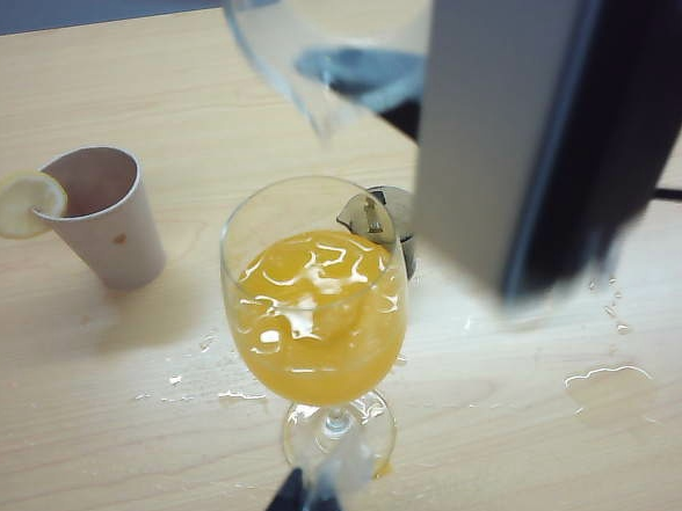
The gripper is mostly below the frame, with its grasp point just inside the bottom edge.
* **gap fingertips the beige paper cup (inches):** 12.5
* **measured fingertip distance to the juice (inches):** 4.3
